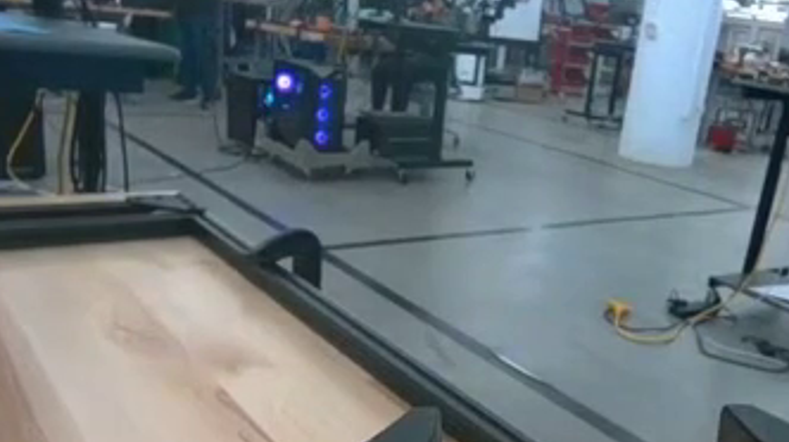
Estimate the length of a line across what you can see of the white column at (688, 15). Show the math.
Actual size ≈ 49.8 cm
Edges: (646, 8), (718, 21)
Size in the image = √((718 - 646)² + (21 - 8)²) = 73 px
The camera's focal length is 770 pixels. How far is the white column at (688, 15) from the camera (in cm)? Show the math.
Depth = focal length × actual size / size in the image = 770 × 49.8 / 73 = 525.3 cm
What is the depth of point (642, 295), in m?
3.789
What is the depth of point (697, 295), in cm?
389.6
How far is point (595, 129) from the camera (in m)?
6.459
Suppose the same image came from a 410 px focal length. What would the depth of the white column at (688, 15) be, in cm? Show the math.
Depth = focal length × actual size / size in the image = 410 × 49.8 / 73 = 279.7 cm
